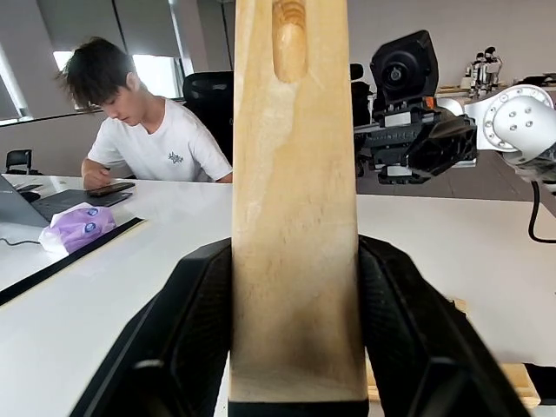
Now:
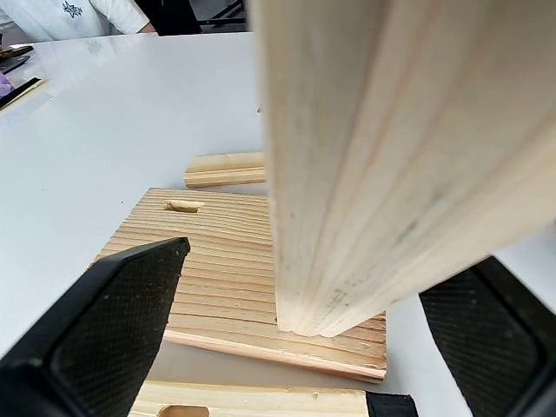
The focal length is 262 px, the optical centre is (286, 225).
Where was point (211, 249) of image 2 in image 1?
out of view
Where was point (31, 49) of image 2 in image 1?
[133, 185]
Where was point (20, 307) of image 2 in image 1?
out of view
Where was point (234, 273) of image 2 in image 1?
out of view
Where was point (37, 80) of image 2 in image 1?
[139, 220]
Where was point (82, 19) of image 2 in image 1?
[180, 165]
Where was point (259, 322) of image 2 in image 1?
out of view
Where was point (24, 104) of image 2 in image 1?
[124, 244]
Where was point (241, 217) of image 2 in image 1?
out of view
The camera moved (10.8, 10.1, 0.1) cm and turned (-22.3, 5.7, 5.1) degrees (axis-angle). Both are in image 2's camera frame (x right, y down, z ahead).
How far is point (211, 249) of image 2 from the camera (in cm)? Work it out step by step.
In image 1: out of view, so can't triangulate
Depth: about 21.6 cm
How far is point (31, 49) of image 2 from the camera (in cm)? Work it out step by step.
In image 1: (133, 185)
Lens distortion: too large to triangulate
Depth: about 78.5 cm
